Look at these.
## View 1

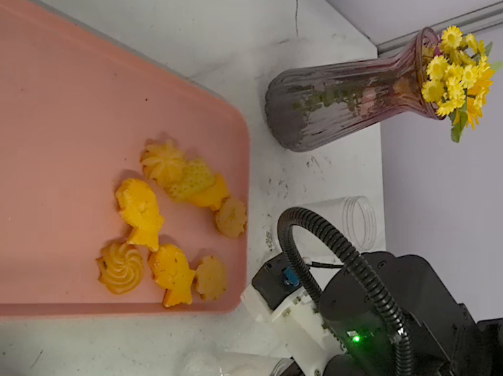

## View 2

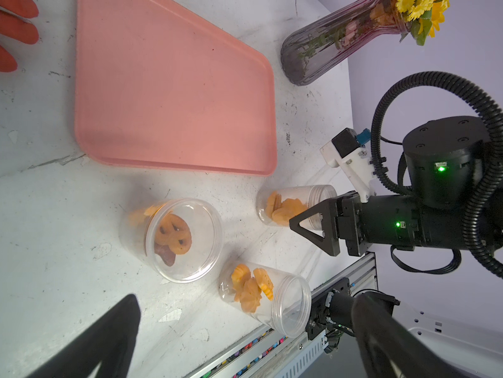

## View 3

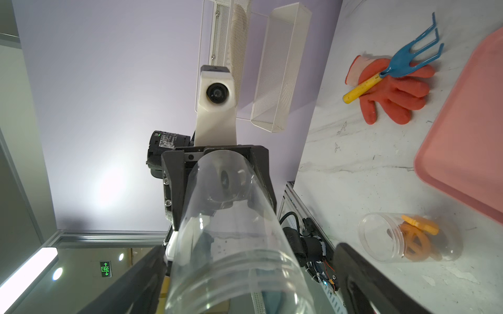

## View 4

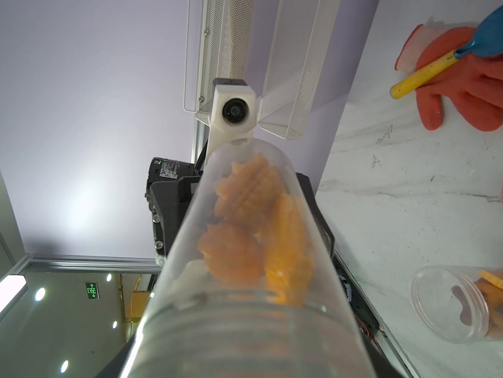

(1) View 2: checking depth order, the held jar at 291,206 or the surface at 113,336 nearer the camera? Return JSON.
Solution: {"result": "surface at 113,336"}
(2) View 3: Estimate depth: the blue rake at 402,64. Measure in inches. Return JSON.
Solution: {"result_in": 13.8}
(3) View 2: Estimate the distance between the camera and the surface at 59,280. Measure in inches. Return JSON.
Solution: {"result_in": 8.2}
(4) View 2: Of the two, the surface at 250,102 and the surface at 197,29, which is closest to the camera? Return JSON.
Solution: {"result": "surface at 197,29"}
